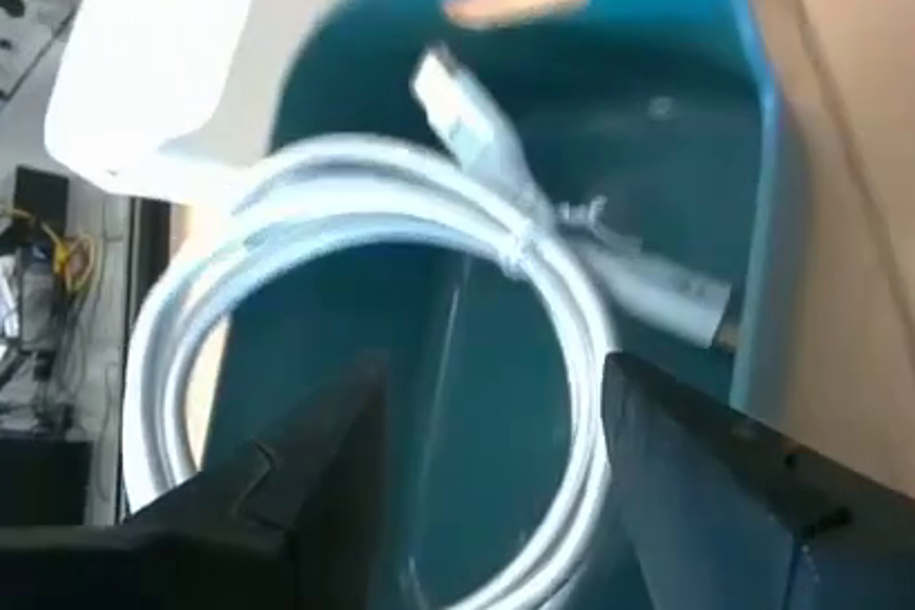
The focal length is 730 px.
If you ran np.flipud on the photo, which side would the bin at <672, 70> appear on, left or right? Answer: right
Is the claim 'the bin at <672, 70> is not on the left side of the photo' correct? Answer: yes
